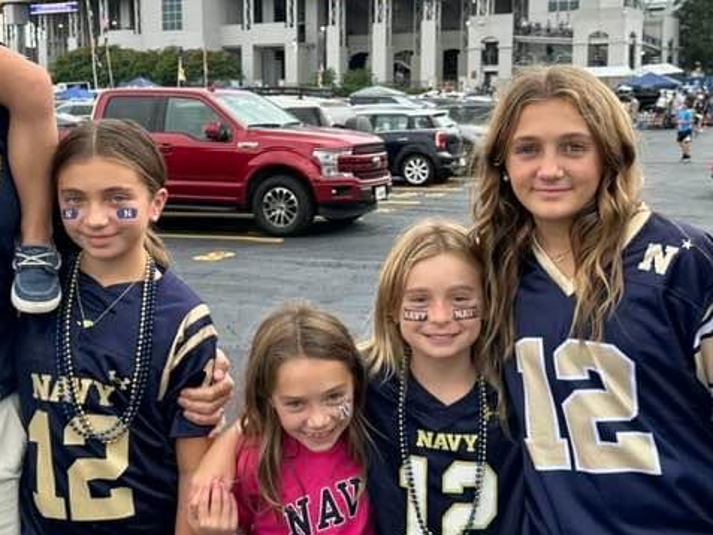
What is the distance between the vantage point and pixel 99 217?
6.29 ft

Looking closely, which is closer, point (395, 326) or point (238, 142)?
point (395, 326)

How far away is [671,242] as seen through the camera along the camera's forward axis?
6.26ft

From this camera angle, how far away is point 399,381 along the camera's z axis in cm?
202

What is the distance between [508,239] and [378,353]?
40 centimetres

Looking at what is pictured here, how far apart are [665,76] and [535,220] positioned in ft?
148

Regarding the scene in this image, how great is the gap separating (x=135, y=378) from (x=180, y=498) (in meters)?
0.29

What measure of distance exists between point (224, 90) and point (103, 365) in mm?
11118

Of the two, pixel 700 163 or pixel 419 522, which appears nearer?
pixel 419 522

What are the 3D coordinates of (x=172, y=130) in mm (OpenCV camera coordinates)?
(-2436, -1817, 11709)

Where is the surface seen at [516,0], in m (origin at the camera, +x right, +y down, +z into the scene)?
(13.51, -22.53, 74.16)

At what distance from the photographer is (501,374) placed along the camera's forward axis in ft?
6.43

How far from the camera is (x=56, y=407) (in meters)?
1.95

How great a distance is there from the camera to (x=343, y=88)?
65.0 m

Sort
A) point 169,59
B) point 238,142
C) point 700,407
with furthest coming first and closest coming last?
point 169,59 > point 238,142 > point 700,407

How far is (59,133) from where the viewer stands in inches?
81.4

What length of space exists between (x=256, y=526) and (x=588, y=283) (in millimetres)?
927

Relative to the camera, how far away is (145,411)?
1945mm

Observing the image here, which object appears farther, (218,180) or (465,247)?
(218,180)

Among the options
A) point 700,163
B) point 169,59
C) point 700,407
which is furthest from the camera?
point 169,59

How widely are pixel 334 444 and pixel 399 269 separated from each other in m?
0.43

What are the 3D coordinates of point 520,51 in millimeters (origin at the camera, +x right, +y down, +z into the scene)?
(12520, -16449, 66986)

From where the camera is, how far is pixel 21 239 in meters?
1.95
